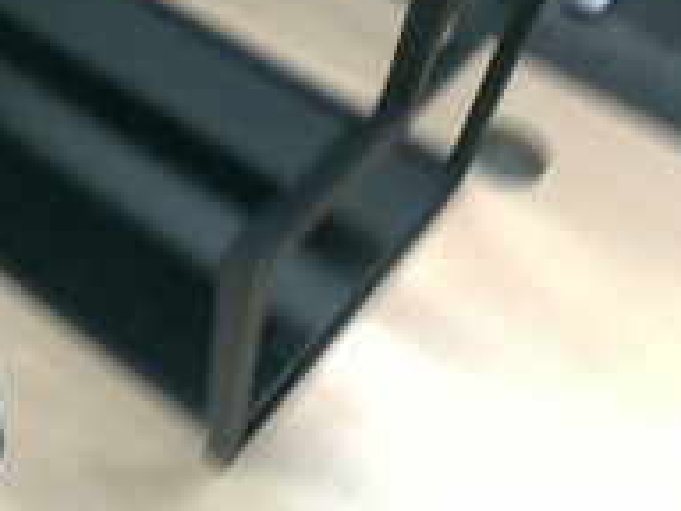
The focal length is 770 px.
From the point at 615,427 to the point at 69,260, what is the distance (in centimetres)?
28.1

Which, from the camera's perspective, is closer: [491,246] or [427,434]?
[427,434]

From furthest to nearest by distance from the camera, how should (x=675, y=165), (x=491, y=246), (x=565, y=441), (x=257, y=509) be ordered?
(x=675, y=165), (x=491, y=246), (x=565, y=441), (x=257, y=509)

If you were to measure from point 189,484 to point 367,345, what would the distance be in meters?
0.111

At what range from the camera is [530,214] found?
462 millimetres

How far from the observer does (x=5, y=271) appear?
37.1cm

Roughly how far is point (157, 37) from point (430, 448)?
0.312m

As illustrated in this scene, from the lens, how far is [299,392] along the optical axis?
0.363 m

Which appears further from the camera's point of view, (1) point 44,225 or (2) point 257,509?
(1) point 44,225

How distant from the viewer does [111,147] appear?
1.410ft

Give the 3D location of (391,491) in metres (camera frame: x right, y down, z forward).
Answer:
(0.022, 0.104, 0.341)

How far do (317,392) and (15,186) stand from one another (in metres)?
0.194

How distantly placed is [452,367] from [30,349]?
7.99 inches

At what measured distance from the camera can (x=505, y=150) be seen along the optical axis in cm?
49.2

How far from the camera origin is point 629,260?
1.490 feet

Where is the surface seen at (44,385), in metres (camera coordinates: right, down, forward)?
(-0.134, 0.059, 0.341)

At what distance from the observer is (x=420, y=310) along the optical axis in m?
0.405

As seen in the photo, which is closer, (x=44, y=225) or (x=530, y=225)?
(x=44, y=225)

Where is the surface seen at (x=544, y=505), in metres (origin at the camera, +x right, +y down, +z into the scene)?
(0.091, 0.112, 0.351)

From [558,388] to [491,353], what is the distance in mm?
37

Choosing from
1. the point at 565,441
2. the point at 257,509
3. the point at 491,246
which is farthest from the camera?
the point at 491,246

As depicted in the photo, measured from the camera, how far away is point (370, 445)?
353 mm

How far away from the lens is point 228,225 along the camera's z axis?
0.410 meters
